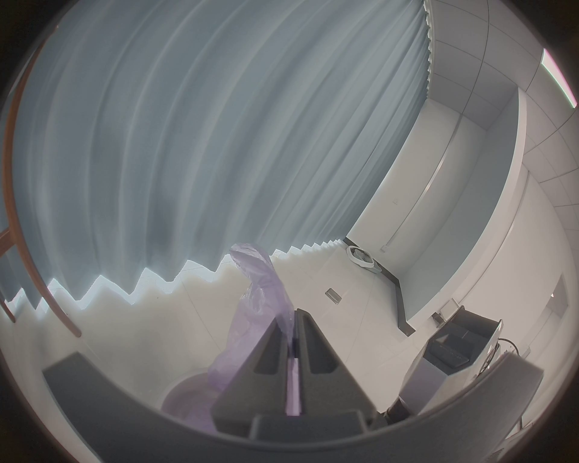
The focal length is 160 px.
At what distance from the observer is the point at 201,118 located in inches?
10.75

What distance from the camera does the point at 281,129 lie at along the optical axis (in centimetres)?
43.4

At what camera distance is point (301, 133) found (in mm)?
571

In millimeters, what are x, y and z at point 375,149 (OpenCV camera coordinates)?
(699, -670, 1081)

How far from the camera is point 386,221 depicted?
6.123 feet

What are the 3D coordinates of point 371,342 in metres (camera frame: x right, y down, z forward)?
(0.508, 0.685, 0.774)

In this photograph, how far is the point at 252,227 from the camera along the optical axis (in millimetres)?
746

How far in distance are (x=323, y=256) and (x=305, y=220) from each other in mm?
596

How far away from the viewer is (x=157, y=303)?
16.98 inches

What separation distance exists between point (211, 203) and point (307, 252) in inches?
40.35

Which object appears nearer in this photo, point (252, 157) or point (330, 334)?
point (252, 157)

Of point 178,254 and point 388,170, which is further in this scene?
point 388,170

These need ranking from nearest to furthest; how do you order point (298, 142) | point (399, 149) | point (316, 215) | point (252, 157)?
1. point (252, 157)
2. point (298, 142)
3. point (316, 215)
4. point (399, 149)

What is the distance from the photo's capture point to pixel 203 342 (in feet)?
1.37

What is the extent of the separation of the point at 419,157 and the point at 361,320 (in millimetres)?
2067

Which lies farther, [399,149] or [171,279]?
[399,149]

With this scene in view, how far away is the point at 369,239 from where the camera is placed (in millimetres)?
2001

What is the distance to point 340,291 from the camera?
3.656ft

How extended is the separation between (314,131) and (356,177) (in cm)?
74.8

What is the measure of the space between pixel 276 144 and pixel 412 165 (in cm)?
203.4

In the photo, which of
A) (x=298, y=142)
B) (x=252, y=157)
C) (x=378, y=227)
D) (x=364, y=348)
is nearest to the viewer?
(x=252, y=157)

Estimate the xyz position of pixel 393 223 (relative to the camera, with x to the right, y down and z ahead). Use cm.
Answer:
(137.1, -11.1, 182.7)

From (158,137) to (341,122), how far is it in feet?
2.55
